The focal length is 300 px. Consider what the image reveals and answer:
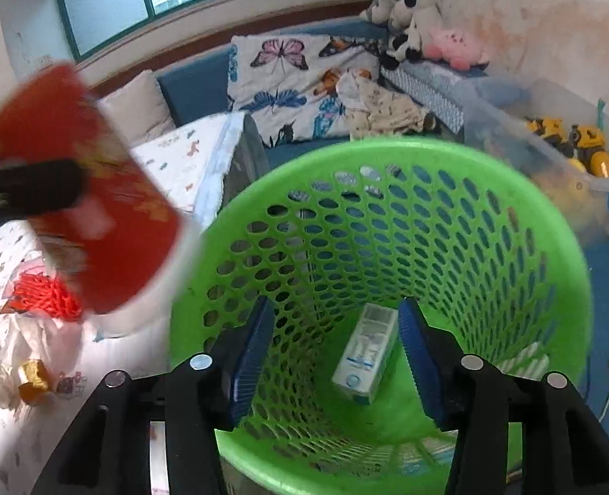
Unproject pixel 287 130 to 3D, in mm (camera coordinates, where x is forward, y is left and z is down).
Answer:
(981, 63, -398)

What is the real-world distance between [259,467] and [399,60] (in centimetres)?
119.7

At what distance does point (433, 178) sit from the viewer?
0.782 ft

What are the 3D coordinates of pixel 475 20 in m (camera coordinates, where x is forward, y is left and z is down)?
(0.672, -0.548, -0.747)

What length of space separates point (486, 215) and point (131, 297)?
24.8cm

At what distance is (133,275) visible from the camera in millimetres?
119

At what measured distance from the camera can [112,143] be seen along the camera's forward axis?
0.336 ft

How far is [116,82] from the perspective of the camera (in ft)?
3.918

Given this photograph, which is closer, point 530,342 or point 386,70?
point 530,342

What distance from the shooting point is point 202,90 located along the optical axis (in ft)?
3.513

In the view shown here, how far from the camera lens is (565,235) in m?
0.133

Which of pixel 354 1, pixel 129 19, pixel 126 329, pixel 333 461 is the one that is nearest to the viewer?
pixel 126 329

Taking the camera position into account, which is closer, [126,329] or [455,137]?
[126,329]

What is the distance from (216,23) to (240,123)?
1521mm

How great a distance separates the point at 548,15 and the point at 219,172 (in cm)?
84.6

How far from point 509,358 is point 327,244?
0.676ft

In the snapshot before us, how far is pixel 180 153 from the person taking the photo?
1.447ft

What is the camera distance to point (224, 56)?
3.292ft

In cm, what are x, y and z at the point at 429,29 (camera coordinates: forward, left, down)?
(79.2, -42.2, -76.3)

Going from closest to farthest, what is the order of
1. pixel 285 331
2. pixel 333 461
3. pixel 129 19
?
pixel 333 461
pixel 285 331
pixel 129 19

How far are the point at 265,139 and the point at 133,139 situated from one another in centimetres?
55.6

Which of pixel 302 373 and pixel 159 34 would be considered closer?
pixel 302 373

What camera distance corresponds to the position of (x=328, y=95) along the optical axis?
95.6 centimetres
